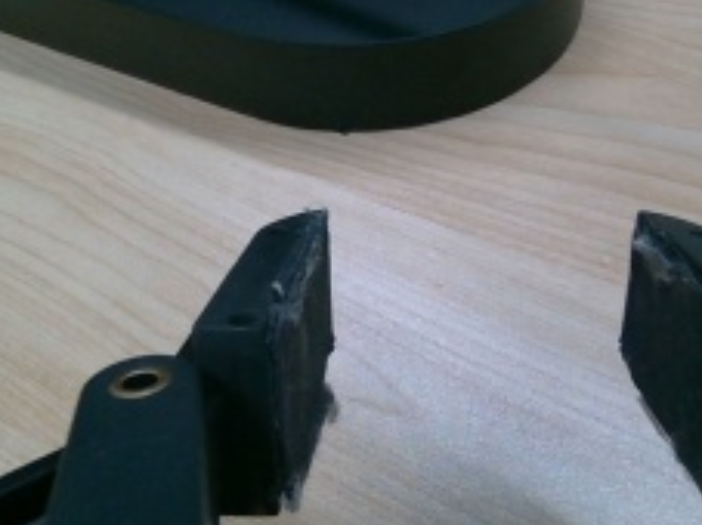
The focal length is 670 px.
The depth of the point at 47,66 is 9.2 inches.
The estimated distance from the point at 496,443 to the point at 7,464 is 3.9 inches.
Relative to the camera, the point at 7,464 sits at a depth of 5.7 inches.
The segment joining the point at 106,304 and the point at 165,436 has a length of 4.5 inches.
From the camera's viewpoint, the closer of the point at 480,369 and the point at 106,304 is the point at 480,369.
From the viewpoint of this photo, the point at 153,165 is 7.8 inches away.
